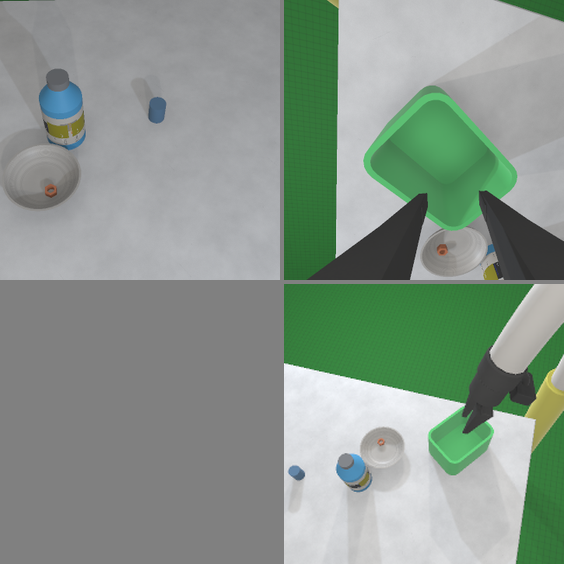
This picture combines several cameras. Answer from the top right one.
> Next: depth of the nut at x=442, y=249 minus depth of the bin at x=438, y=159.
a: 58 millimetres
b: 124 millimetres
a: 58 millimetres
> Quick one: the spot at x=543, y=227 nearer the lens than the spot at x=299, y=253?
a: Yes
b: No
a: Yes
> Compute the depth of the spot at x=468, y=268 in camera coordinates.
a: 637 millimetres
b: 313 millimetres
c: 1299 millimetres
b: 313 millimetres
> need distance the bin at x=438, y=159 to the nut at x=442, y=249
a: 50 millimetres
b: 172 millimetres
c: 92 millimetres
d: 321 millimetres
b: 172 millimetres
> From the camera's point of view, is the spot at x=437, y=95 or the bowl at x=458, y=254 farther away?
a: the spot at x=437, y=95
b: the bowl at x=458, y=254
b: the bowl at x=458, y=254
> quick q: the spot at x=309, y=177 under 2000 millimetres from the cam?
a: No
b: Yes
b: Yes
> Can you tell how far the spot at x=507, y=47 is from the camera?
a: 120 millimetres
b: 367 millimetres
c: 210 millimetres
c: 210 millimetres
